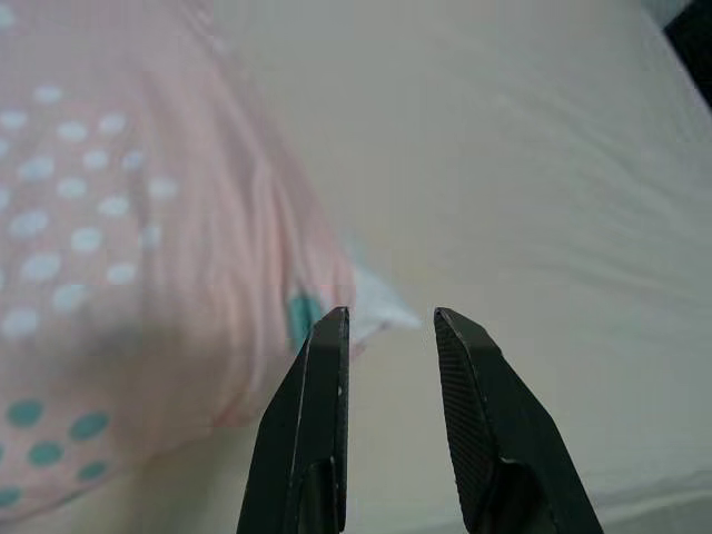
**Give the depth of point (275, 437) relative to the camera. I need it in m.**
0.070 m

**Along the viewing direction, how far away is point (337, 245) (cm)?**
29.5 cm

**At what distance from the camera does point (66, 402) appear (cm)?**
21.4 cm

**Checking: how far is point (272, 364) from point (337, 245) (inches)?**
3.4 in

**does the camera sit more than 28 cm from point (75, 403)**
No

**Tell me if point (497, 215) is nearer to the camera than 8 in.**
No

